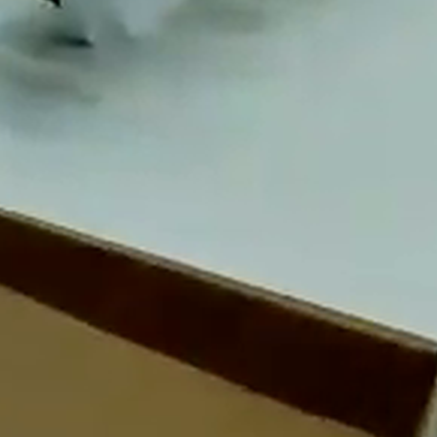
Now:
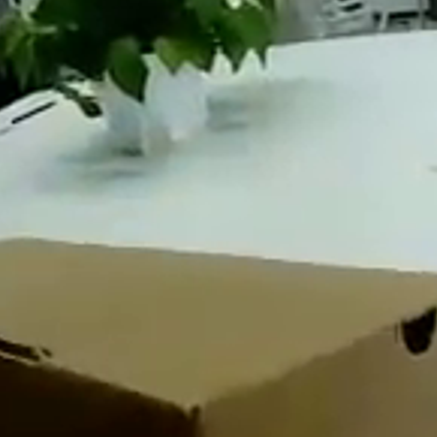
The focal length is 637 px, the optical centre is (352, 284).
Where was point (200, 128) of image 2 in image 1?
[172, 13]
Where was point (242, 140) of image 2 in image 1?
[226, 44]
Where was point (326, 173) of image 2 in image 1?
[298, 180]
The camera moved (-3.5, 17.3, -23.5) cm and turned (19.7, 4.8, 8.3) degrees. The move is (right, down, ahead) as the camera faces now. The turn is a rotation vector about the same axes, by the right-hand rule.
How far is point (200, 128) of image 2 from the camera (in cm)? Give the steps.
In image 1: (172, 13)
Lens distortion: too large to triangulate
Estimated depth ~ 81.9 cm
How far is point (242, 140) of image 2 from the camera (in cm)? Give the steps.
In image 1: (226, 44)
Lens distortion: too large to triangulate
Estimated depth ~ 72.9 cm
